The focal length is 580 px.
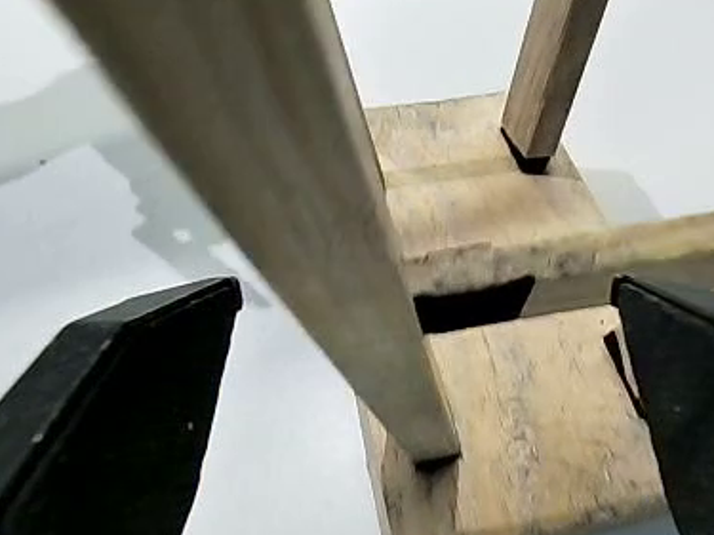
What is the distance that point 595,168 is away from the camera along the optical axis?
1.074ft

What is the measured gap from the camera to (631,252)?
0.114 m

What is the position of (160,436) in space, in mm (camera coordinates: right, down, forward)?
(-24, 21, 78)

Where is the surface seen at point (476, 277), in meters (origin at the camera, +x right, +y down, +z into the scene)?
(0.024, 0.002, 0.111)

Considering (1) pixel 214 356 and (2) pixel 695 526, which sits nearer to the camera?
(2) pixel 695 526

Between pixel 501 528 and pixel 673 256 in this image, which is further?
pixel 501 528

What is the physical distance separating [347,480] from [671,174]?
249 millimetres

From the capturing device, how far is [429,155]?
0.314 m

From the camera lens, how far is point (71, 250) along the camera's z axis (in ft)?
1.055

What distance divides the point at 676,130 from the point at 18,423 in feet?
1.236

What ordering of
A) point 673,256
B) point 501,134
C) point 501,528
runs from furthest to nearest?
1. point 501,134
2. point 501,528
3. point 673,256

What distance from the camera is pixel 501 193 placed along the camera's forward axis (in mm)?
292

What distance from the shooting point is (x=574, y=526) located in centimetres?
20.7

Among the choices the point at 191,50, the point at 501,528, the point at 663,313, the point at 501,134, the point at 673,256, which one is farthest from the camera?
the point at 501,134

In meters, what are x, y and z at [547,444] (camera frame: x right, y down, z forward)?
(0.075, 0.070, 0.220)

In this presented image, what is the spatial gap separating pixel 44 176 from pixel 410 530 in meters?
0.284

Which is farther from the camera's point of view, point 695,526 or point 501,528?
point 501,528

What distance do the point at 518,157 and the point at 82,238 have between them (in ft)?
0.771

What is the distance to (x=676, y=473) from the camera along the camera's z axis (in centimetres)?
7.5

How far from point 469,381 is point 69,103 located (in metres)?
0.313

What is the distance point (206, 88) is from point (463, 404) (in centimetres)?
19.6

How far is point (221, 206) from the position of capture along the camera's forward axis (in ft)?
0.237

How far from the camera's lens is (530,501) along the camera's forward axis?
0.691 feet
